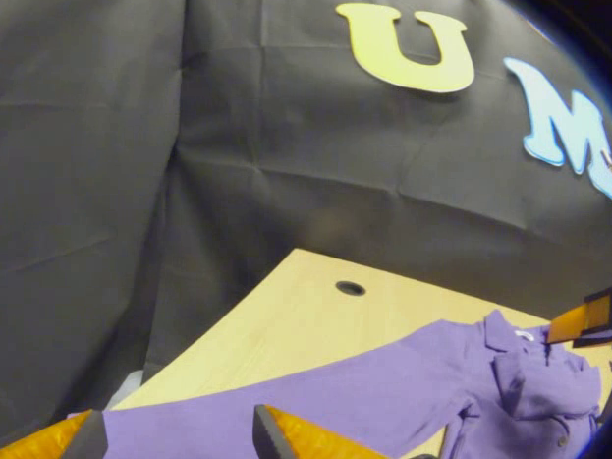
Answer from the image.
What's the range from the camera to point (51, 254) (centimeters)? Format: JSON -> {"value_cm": 52.3}
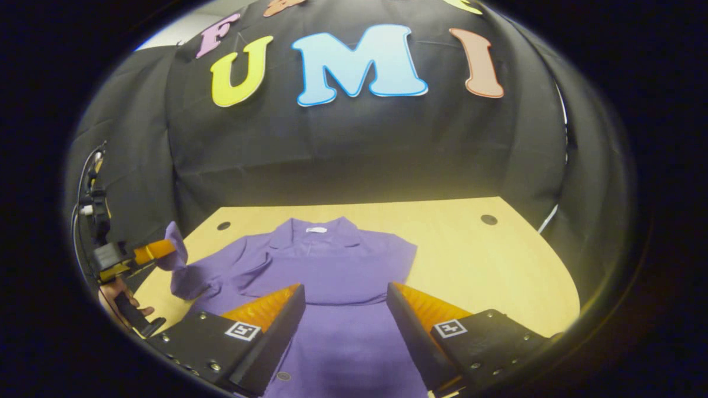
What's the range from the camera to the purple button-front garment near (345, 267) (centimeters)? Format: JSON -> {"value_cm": 35.7}
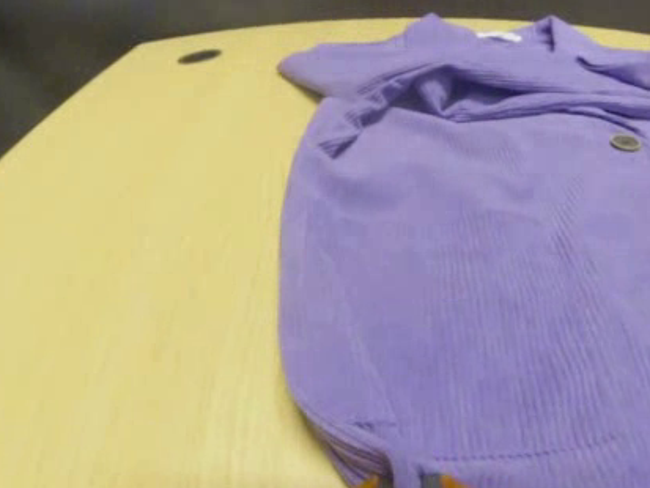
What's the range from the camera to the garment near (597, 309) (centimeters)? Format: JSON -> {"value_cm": 21.0}
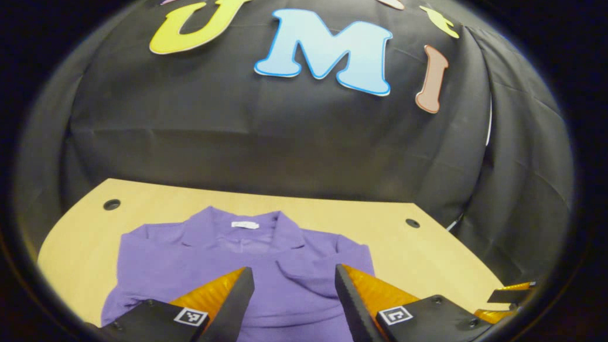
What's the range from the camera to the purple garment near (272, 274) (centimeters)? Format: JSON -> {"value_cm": 25.1}
